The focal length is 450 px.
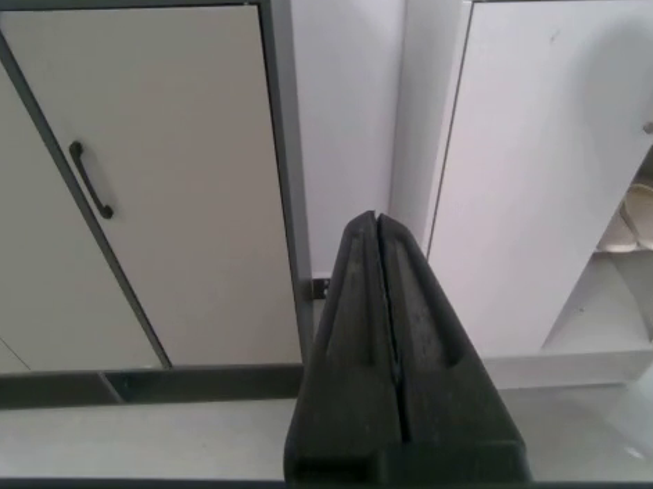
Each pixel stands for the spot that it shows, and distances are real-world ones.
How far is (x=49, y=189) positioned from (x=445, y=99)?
1.574ft

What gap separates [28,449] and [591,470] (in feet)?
3.624

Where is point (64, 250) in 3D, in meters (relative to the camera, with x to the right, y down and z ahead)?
(-0.360, 0.008, 0.631)

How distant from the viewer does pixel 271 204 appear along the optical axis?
1.919ft

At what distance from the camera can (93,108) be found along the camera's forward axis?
0.487 m

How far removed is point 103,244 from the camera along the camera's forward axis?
624 mm

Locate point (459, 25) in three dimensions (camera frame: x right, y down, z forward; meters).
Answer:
(0.127, -0.210, 0.430)

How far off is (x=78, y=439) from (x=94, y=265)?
48.0 cm

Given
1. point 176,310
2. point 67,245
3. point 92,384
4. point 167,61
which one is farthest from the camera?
point 92,384

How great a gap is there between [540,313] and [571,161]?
1.047ft

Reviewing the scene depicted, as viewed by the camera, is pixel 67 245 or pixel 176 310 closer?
pixel 67 245

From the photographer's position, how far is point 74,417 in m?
0.949

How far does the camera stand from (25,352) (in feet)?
2.621

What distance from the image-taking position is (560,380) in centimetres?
93.8

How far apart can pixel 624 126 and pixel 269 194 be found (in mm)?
426

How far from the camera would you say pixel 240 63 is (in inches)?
17.93

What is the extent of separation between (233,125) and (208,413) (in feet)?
2.189

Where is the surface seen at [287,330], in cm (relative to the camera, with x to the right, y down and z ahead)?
(-6.6, 14.8, 78.1)

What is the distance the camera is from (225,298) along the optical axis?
0.715 metres

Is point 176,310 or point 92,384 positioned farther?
point 92,384

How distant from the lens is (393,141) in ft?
2.799

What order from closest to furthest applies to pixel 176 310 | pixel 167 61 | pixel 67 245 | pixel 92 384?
pixel 167 61 < pixel 67 245 < pixel 176 310 < pixel 92 384

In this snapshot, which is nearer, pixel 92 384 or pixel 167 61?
pixel 167 61
